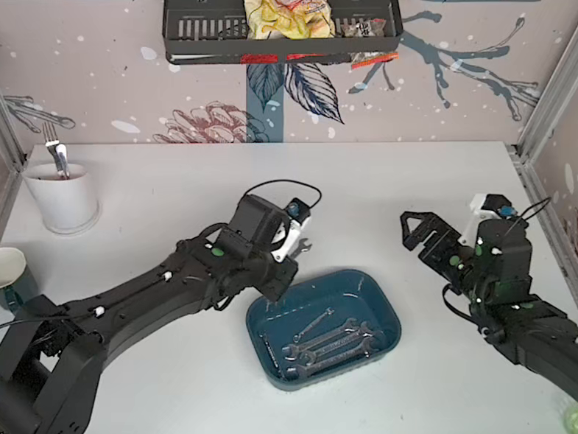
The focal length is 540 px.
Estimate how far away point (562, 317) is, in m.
0.632
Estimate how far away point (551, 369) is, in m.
0.583
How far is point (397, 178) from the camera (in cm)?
120.4
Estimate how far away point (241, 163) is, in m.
1.232
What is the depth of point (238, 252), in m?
0.693
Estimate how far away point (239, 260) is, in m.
0.690
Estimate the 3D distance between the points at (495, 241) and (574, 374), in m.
0.178
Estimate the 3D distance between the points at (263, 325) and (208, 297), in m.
0.357
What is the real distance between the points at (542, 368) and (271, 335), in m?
0.451
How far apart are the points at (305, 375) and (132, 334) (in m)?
0.455
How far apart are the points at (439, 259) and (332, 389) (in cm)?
28.3
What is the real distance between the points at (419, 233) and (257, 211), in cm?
26.5
